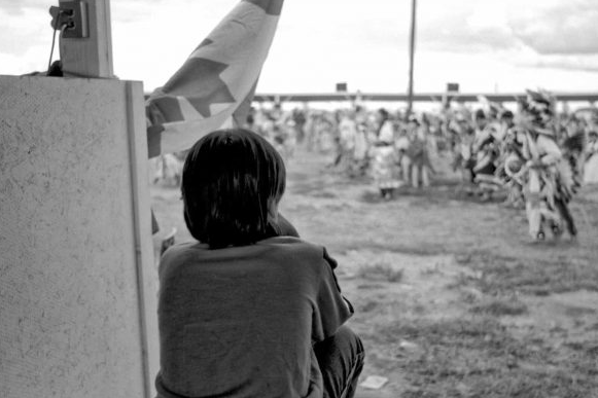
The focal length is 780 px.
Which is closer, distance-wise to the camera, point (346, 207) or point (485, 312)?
point (485, 312)

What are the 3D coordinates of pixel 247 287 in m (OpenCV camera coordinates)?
(-0.08, 0.14, 1.23)

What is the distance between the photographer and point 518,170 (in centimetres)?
839

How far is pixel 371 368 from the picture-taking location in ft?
17.8

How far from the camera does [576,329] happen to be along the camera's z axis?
620cm

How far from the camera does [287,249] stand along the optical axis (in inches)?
48.5

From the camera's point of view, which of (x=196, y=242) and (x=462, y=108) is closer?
(x=196, y=242)

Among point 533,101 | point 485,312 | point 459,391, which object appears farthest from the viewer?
point 533,101

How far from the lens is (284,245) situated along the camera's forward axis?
1238 mm

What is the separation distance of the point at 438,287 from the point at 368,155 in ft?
25.5

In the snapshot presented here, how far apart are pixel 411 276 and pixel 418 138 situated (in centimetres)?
638

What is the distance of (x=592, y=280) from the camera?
299 inches

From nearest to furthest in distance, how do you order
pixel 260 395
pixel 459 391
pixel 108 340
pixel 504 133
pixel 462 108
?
1. pixel 260 395
2. pixel 108 340
3. pixel 459 391
4. pixel 504 133
5. pixel 462 108

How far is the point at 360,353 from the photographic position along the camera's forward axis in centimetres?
149

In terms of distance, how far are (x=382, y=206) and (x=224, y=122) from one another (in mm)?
9821

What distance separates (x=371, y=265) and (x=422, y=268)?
22.3 inches

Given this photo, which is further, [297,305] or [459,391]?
[459,391]

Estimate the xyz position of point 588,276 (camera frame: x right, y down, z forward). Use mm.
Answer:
(2884, 770, 7695)

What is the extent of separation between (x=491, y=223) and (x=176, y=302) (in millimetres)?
9941

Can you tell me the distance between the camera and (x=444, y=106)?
18136mm

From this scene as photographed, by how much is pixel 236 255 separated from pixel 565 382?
4.36 m

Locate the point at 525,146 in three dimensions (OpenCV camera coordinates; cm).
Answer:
(236, -55, 809)

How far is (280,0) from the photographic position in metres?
2.43
